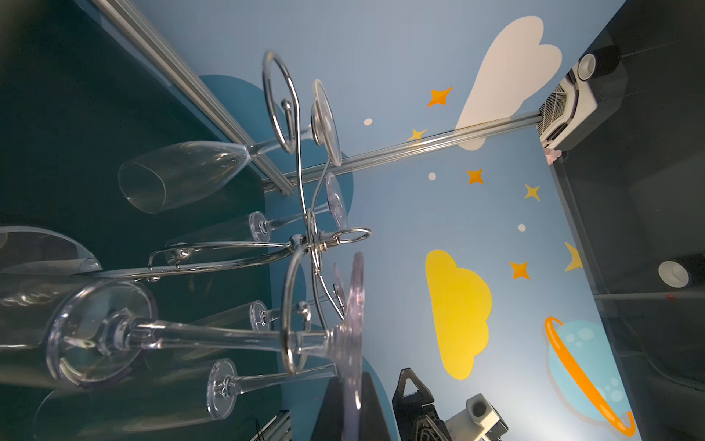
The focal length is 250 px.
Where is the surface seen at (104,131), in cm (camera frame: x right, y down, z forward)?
(-36.2, -16.0, 36.8)

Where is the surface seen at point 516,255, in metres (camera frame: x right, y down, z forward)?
(0.510, 0.029, 0.741)

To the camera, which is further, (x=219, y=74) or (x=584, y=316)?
(x=584, y=316)

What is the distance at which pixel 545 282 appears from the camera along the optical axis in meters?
0.718

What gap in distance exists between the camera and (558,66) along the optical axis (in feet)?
2.006

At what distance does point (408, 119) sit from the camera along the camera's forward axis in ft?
2.361

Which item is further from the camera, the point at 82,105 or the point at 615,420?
the point at 615,420

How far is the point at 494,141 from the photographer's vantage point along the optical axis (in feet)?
2.636

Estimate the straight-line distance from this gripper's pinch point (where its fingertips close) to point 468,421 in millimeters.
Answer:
371

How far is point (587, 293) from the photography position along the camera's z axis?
0.696m

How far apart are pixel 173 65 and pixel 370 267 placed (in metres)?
0.651

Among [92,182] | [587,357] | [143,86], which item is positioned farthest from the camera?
[587,357]

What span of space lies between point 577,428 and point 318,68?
1058mm

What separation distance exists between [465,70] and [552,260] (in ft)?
1.811

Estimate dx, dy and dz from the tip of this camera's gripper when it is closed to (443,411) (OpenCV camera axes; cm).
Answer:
(28.0, 39.5, 61.7)

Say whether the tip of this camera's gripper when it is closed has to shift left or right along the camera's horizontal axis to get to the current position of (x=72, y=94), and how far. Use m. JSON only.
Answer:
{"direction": "left", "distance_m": 0.372}

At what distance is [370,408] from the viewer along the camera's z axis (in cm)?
7.6

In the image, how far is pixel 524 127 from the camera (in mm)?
793

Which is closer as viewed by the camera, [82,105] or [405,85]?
[82,105]

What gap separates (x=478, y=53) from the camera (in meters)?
0.545

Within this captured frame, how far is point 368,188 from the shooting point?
2.808ft

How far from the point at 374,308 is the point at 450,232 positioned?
1.086 feet

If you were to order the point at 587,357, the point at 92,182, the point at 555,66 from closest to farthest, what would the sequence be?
the point at 92,182 → the point at 555,66 → the point at 587,357

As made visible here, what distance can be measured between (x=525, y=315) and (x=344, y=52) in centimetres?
78.9

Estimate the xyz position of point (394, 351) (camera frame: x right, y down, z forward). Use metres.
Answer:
(0.145, 0.305, 0.760)

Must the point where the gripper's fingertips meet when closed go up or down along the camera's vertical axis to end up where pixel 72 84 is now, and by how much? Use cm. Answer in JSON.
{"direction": "up", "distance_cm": 25.8}

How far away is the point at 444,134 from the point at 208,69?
0.671 meters
